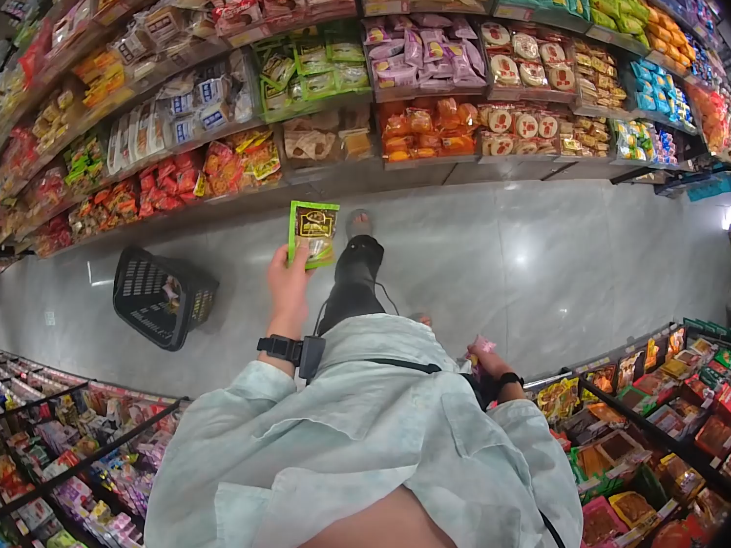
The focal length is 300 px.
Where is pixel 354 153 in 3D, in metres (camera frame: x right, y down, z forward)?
(-0.029, -0.378, 0.886)

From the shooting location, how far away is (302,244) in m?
0.52

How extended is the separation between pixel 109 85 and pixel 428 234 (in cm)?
144.0

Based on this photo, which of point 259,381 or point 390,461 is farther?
point 259,381

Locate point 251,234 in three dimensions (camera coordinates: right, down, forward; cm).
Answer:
(-58.9, -20.4, 146.4)

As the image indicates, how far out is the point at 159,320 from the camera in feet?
4.28

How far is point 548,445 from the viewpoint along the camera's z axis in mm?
314

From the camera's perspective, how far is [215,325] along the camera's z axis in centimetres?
146.7

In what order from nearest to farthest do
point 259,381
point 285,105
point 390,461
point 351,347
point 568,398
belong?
1. point 390,461
2. point 259,381
3. point 351,347
4. point 285,105
5. point 568,398

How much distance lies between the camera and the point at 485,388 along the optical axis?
0.59 m

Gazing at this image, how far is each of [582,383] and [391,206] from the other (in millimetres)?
1348

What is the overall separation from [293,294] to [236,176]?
578mm

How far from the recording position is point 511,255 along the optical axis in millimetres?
1376

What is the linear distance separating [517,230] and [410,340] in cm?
110.4

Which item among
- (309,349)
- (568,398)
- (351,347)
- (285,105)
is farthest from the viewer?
(568,398)

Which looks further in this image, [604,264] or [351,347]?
[604,264]

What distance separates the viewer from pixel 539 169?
1.15m

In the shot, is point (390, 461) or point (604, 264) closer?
point (390, 461)

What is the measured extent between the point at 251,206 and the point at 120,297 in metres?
0.88

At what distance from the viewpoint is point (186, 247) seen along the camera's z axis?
1.46 meters

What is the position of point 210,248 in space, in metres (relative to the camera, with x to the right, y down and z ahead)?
(-0.832, -0.135, 1.456)

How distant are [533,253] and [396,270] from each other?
0.72 m

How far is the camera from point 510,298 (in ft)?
4.51
